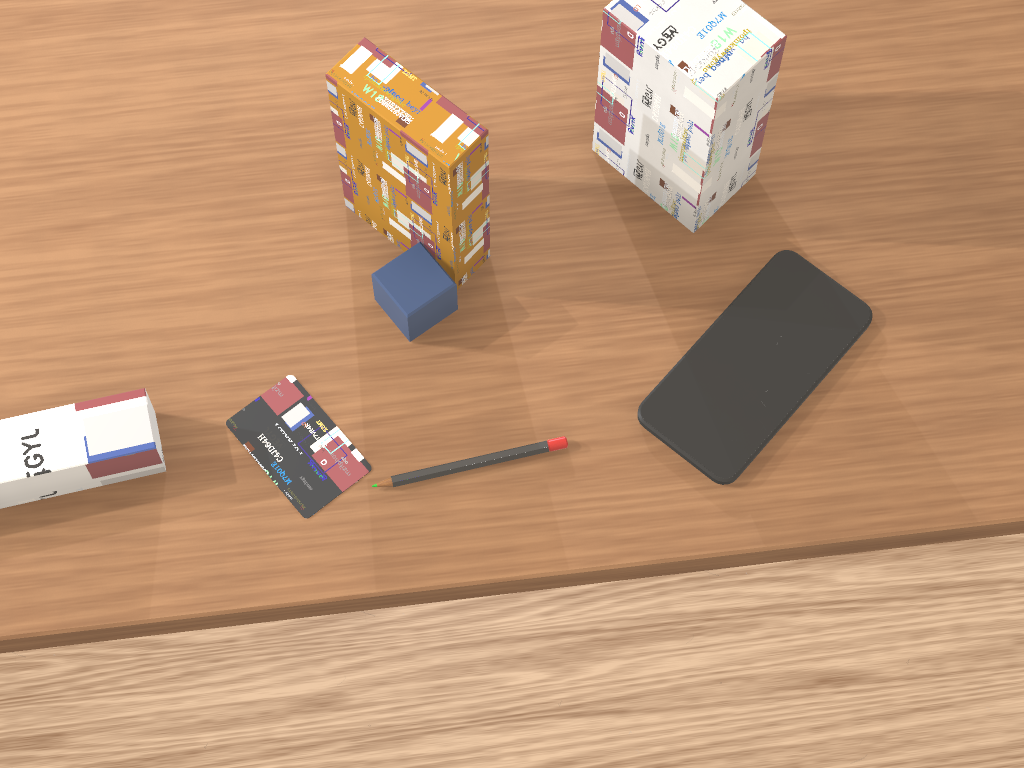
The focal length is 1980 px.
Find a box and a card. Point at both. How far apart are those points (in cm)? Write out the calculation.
Box: at (411, 160), depth ≈ 118.8 cm
Card: at (298, 446), depth ≈ 126.1 cm
Difference across the image ≈ 18.9 cm
Depth difference = 126.1 − 118.8 = 7.3 cm
Total distance = √(difference across the image² + depth difference²) = √(18.9² + 7.3²) = 20.3 cm
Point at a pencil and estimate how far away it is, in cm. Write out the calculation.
Pixel: (474, 462)
Opposite edges: (372, 486), (567, 441)
Apparent size = √((567 − 372)² + (486 − 441)²) = 200 px
True size ≈ 12.6 cm
Depth = focal length × true size / apparent size = 1980 × 12.6 / 200 = 124.7 cm
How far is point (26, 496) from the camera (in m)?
1.236
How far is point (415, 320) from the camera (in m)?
1.268
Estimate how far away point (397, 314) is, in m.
1.273
